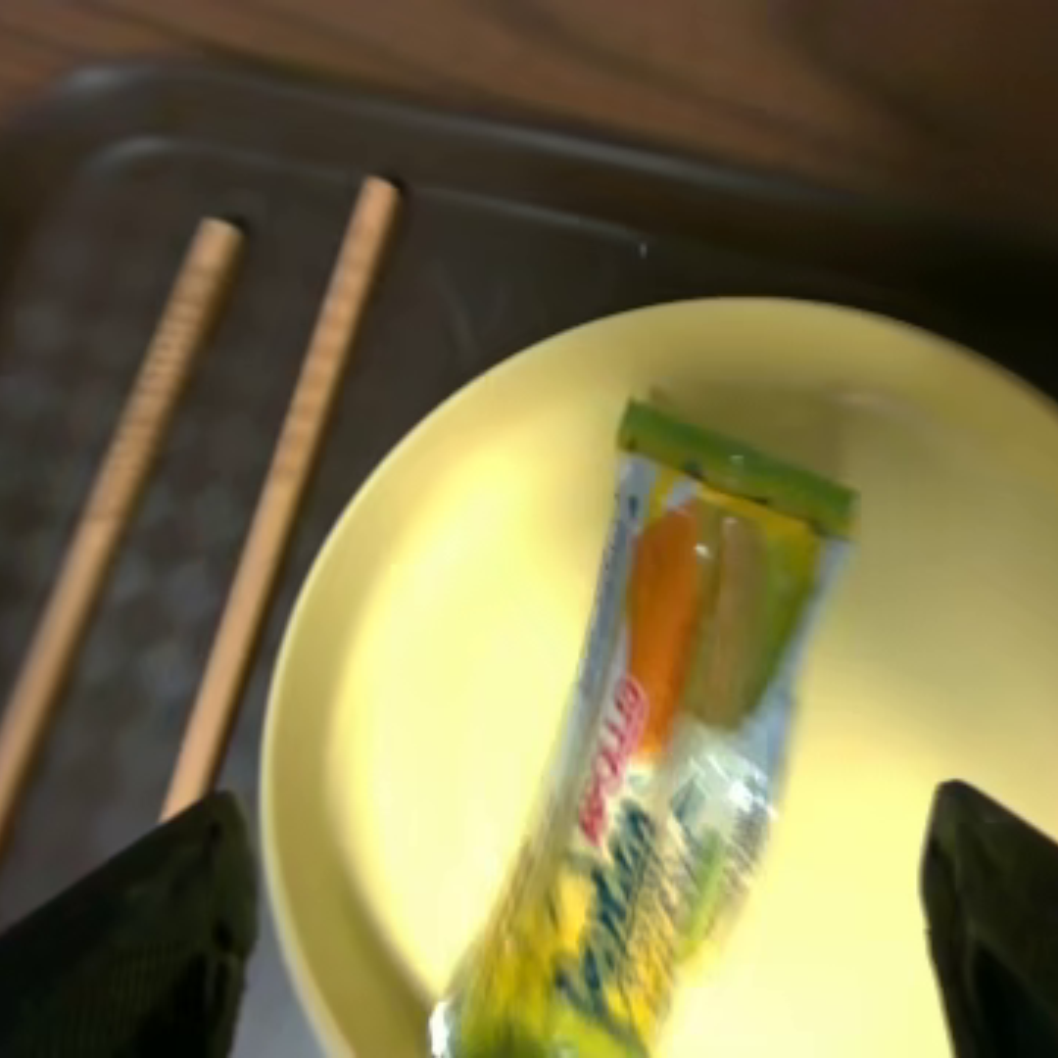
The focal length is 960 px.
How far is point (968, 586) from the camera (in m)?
0.195
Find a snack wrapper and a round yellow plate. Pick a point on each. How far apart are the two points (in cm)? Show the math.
Snack wrapper: at (733, 524), depth ≈ 18.9 cm
Round yellow plate: at (1021, 671), depth ≈ 19.2 cm
Difference in the image plane ≈ 6.6 cm
Depth difference = 19.2 − 18.9 = 0.3 cm
Straight-line distance = √(difference in the image plane² + depth difference²) = √(6.6² + 0.3²) = 6.6 cm
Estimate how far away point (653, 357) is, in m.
0.196
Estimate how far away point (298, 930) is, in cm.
18.2
